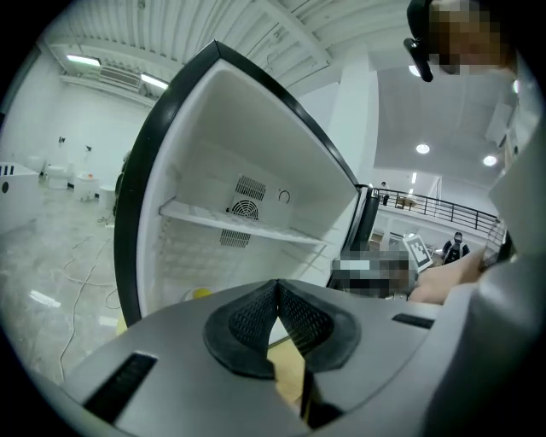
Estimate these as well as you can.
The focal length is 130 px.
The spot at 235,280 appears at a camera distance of 39 centimeters.
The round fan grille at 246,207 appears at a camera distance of 35 centimeters.
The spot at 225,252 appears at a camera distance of 35 centimeters.
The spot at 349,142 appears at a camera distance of 50 centimeters.
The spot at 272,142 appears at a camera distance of 21 centimeters.
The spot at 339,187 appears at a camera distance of 30 centimeters.
